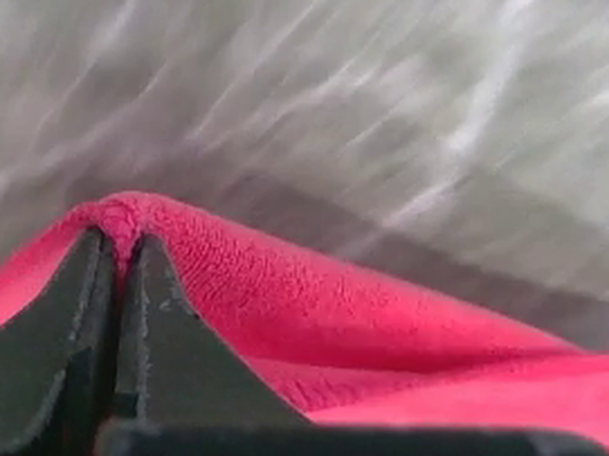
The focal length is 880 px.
Q: I wonder if pixel (x=131, y=304) is further away from the camera than pixel (x=14, y=147). Write 1 for yes and 0 for no.
A: 0
Q: I wonder if pixel (x=82, y=198) is further away from the camera than pixel (x=421, y=281). Write 1 for yes and 0 for no.
A: 0
Q: I wonder if pixel (x=223, y=160) is further away from the camera than pixel (x=578, y=189). Write 1 for yes and 0 for no.
A: 0
